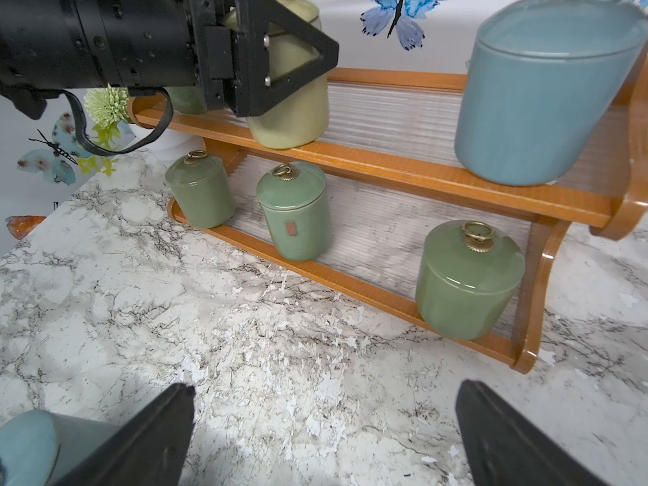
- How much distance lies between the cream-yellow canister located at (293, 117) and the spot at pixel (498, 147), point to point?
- The direct distance between the cream-yellow canister located at (293, 117) and the spot at pixel (498, 147) works out to 153 millimeters.
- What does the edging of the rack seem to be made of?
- It seems to be made of varnished wood.
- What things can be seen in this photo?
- Green, blue and cream-yellow lidded canisters, a two-tier rack, a marbled surface, a flower, butterfly pictures, a black mechanical arm and dark gripper fingers.
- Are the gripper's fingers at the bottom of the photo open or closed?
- Open
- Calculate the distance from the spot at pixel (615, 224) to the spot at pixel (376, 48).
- A string stretched from the spot at pixel (615, 224) to the spot at pixel (376, 48) would measure 447 millimeters.
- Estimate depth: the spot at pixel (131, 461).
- The scene depth at the spot at pixel (131, 461) is 69 millimeters.
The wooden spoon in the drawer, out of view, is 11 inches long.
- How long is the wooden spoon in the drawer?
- 11 inches
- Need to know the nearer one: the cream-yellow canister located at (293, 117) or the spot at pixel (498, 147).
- Looking at the cream-yellow canister located at (293, 117) and the spot at pixel (498, 147), the camera sits closer to the spot at pixel (498, 147).
